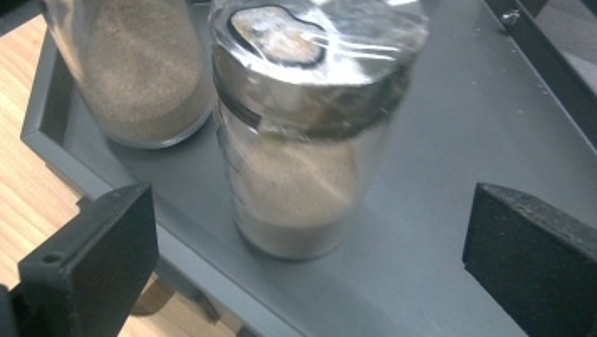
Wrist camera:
How far does the point at (89,247) lie from the point of view of this shot? (in centimeters) 6.3 centimetres
Guess how far the point at (295,272) is from the lens. (in centimeters) 16.2 centimetres
Depth to the point at (4,69), please. (in centimeters) 36.9 centimetres
From the viewpoint of this shot, is the point at (451,4) under 10 centimetres away? Reply YES or NO. NO
Can you tell me which is farther away, the point at (198,327) or the point at (83,146)? the point at (198,327)
Are the camera and the point at (522,180) separated by more than 32 centimetres? Reply YES or NO. NO
Next, the distance between the point at (198,327) and the point at (4,69). (in centimeters) 34.9 centimetres
